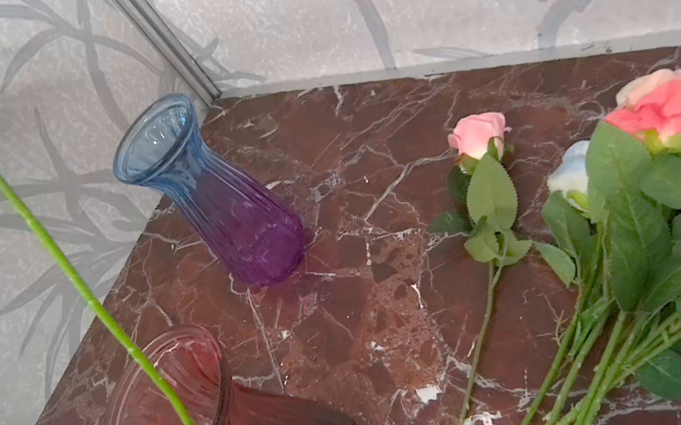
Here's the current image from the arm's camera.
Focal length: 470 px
Prompt: Could you tell me how far apart pixel x=503, y=408 and pixel x=597, y=214 really are? Write numbers in words.
Response: seventeen centimetres

Prompt: what is distance between pixel x=306, y=213 and pixel x=568, y=224
Write numbers in words.
Response: thirty centimetres

Prompt: How far off is pixel x=318, y=157 from whoever took this picture? Write numbers in words.
Response: sixty-six centimetres

Prompt: Say which is more distant from the camera: pixel x=306, y=213 or pixel x=503, y=408.
Response: pixel x=306, y=213

Prompt: Pixel x=246, y=252 and pixel x=318, y=157: distance? Write numbers in words.
Response: nineteen centimetres

Prompt: What distance separates pixel x=449, y=369 from the camera? Write numbers in words.
Response: forty-three centimetres

